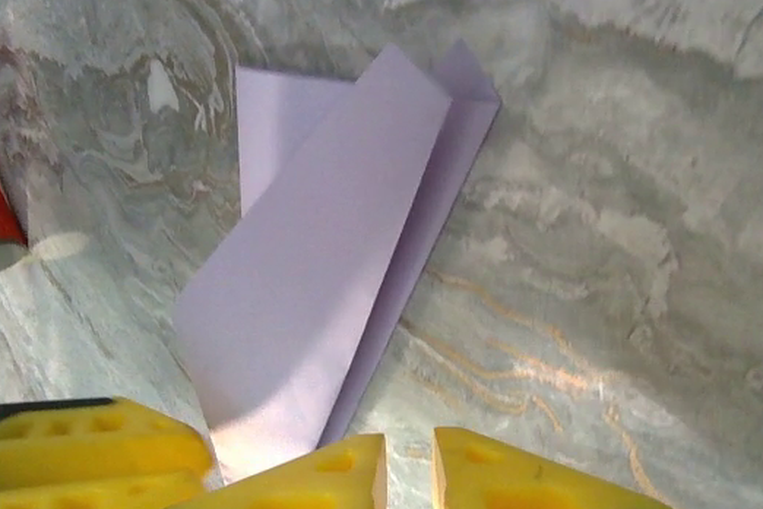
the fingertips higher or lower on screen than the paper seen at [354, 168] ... lower
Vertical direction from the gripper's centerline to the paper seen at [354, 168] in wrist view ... up
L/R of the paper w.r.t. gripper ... left
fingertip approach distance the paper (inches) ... 2.4
